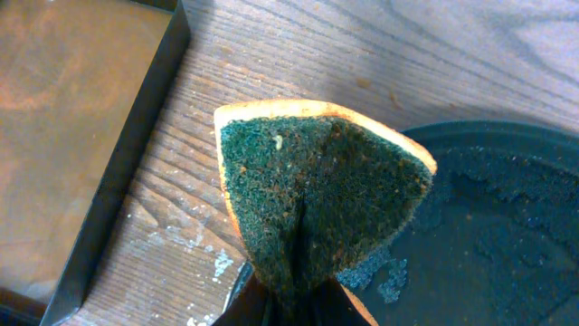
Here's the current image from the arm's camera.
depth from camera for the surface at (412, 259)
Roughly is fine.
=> 21 cm
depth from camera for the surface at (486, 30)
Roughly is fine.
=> 24 cm
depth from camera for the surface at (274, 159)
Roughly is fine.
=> 7 cm
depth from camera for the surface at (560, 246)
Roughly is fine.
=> 21 cm
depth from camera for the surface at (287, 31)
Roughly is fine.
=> 25 cm
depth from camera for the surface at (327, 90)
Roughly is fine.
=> 24 cm
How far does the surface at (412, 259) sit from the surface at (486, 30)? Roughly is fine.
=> 20 cm
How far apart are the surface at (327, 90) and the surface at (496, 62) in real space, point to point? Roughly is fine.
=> 14 cm
